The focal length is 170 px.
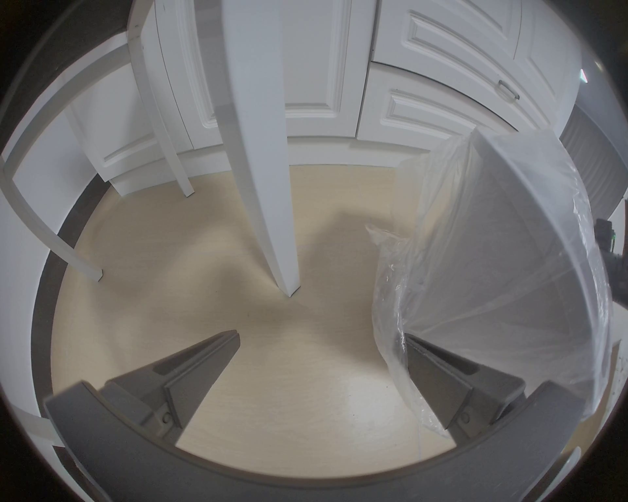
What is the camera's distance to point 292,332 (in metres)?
0.225

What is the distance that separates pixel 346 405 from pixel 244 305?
0.673 feet

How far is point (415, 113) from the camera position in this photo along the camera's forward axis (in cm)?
29.4

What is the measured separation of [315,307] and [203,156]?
45.5 cm

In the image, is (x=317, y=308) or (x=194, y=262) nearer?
(x=317, y=308)

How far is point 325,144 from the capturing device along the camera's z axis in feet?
1.253

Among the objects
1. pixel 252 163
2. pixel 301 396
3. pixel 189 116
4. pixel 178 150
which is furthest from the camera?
pixel 178 150

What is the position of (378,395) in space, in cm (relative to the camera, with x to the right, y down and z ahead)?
(8.8, 19.8, 18.0)

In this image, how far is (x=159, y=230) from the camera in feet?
1.006

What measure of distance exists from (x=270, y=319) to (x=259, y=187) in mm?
203

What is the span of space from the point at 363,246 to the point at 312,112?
307 millimetres

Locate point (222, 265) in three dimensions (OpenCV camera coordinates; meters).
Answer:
(-0.158, 0.025, 0.272)

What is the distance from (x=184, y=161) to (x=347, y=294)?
1.694 ft

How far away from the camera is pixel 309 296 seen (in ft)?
0.833

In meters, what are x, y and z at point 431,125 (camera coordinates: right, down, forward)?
(0.300, -0.323, 0.315)

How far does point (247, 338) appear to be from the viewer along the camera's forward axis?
0.710 feet

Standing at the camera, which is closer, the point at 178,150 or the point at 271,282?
the point at 271,282

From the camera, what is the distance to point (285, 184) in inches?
3.70

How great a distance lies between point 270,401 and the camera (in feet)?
0.570

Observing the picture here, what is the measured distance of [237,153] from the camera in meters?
0.067

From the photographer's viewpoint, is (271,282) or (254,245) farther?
(254,245)

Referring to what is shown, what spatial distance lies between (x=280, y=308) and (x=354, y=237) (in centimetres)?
18.3

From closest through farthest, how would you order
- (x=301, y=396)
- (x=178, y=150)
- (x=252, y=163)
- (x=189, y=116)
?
(x=252, y=163) → (x=301, y=396) → (x=189, y=116) → (x=178, y=150)
